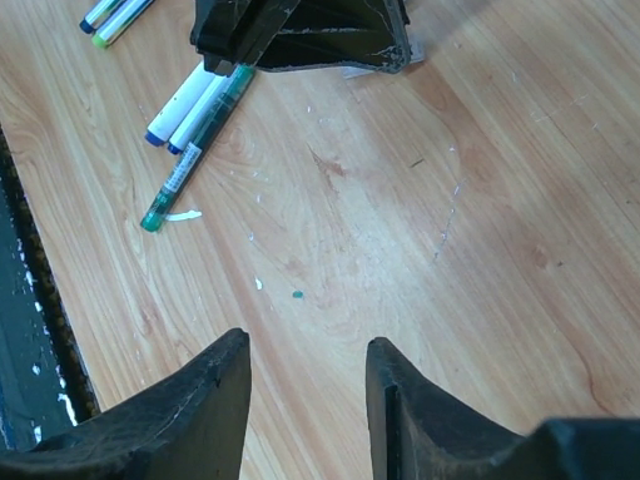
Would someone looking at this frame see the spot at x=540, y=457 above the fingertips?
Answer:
No.
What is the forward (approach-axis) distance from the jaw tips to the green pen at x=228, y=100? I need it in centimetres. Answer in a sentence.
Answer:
The green pen at x=228, y=100 lies ahead of the gripper tips, along the gripper axis, by 18.9 centimetres.
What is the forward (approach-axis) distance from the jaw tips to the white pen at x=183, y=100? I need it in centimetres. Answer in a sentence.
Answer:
The white pen at x=183, y=100 lies ahead of the gripper tips, along the gripper axis, by 19.7 centimetres.
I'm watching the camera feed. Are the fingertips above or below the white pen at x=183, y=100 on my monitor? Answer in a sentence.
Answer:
The fingertips appear below the white pen at x=183, y=100 in the image.
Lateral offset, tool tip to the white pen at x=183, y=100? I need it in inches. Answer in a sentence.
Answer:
Seen from the wrist camera, the white pen at x=183, y=100 is offset from the fingertips by 3.1 inches left.
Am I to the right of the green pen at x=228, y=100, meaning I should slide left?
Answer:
yes
